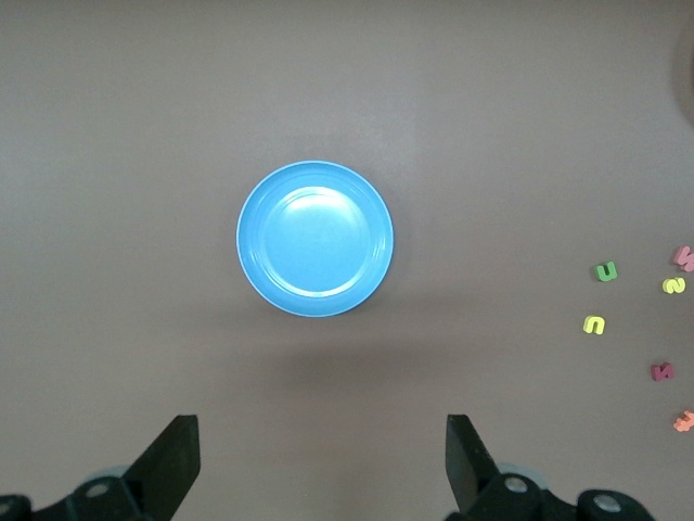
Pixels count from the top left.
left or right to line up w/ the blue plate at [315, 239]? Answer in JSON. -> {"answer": "left"}
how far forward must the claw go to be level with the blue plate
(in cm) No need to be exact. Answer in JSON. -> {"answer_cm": 39}
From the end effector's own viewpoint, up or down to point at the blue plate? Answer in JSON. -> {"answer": "up"}
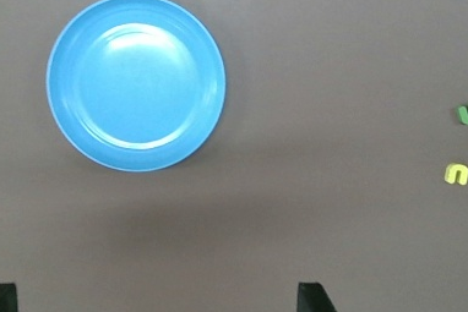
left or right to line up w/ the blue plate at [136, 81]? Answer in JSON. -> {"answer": "left"}
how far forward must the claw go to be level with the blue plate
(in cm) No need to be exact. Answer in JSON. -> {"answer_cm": 39}
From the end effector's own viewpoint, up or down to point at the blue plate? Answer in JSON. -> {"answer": "up"}
